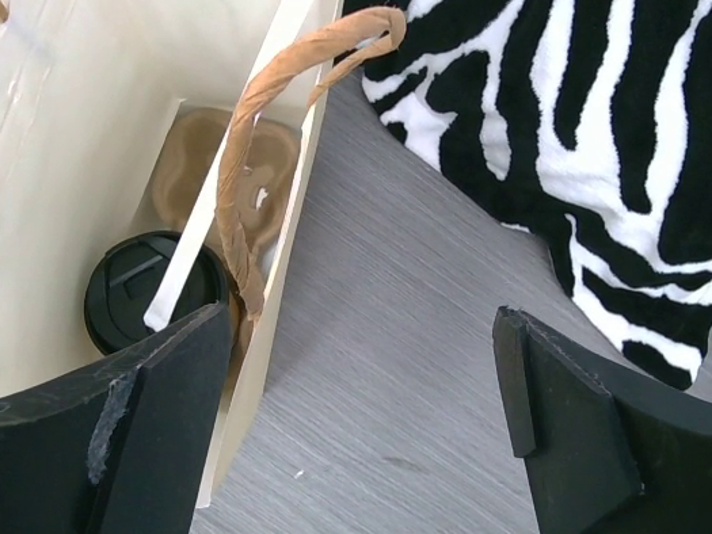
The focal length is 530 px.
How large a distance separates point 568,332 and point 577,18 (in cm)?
26.7

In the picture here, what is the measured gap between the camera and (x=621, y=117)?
35.9 cm

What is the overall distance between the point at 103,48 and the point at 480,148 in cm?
29.6

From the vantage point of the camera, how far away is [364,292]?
45.5 centimetres

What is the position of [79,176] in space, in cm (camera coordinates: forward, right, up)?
(28.5, -14.7, 4.8)

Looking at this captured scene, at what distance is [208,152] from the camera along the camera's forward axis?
0.414 m

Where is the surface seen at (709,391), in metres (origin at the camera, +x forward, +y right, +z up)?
(0.490, 0.336, -0.118)

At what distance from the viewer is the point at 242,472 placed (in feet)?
1.384

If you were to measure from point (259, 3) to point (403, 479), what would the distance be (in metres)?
0.366

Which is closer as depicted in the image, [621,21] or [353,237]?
[621,21]

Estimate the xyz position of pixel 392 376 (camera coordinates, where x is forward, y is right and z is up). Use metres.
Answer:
(0.449, 0.031, -0.092)

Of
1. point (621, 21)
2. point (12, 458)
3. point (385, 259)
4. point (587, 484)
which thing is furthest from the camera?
point (385, 259)

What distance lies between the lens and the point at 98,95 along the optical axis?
0.276 metres

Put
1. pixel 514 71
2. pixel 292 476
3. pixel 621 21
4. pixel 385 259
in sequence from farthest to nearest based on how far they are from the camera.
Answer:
1. pixel 385 259
2. pixel 292 476
3. pixel 514 71
4. pixel 621 21

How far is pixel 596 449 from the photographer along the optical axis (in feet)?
0.286

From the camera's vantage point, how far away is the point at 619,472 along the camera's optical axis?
79 millimetres

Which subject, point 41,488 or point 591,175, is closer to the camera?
point 41,488

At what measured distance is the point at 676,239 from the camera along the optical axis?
0.405 m

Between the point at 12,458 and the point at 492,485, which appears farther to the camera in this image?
the point at 492,485

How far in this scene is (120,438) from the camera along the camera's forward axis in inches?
3.45

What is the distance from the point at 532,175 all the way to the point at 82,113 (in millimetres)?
322

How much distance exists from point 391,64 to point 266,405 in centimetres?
29.7
